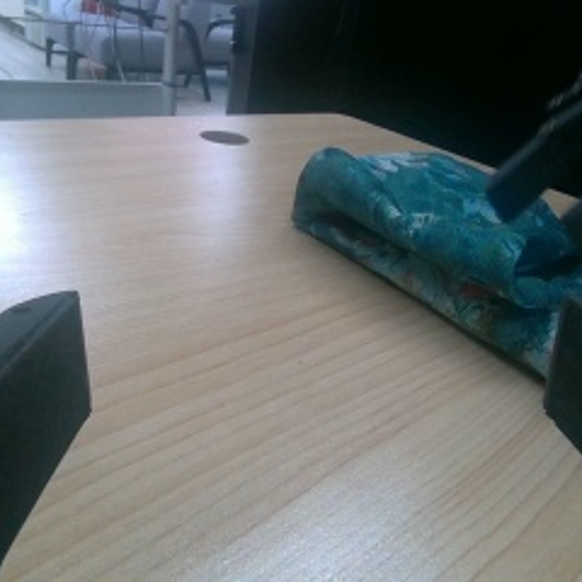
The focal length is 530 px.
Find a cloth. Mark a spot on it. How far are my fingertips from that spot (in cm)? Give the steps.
Where the fingertips would meet: pixel (317, 321), depth ≈ 11.2 cm
Cloth: pixel (432, 229), depth ≈ 25.1 cm
Forward = object depth - fingertip depth = 25.1 - 11.2 = 13.9 cm
Right of the fingertips ≈ 6.9 cm
Down from the fingertips ≈ -3.6 cm
Distance = √(forward² + right² + down²) = √(13.9² + 6.9² + (-3.6)²) = 15.9 cm
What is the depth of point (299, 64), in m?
1.16
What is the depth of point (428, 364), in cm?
22.7
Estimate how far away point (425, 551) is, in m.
0.15
